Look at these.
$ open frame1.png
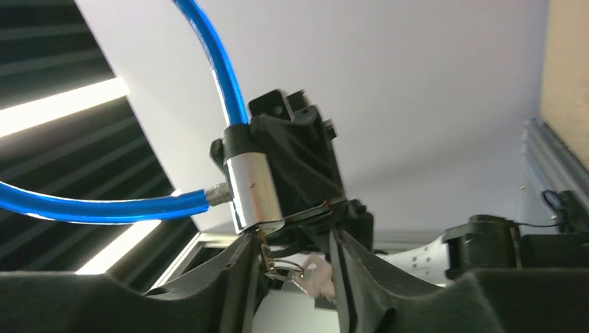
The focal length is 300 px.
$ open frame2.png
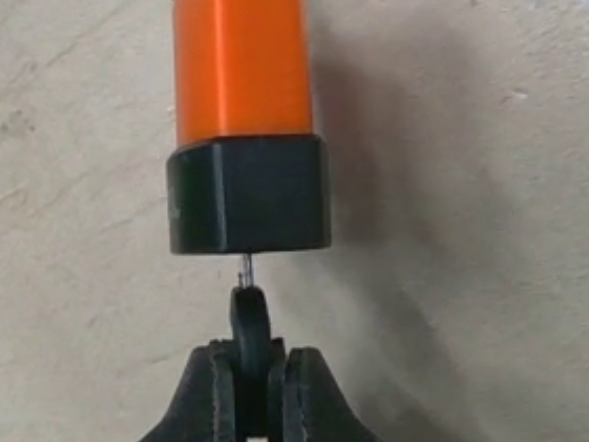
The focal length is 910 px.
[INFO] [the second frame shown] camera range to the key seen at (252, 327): 132 millimetres
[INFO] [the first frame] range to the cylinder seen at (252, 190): 155 millimetres
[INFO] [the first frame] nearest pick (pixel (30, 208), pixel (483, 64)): pixel (30, 208)
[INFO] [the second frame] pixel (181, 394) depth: 108 millimetres
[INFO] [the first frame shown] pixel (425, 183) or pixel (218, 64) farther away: pixel (425, 183)
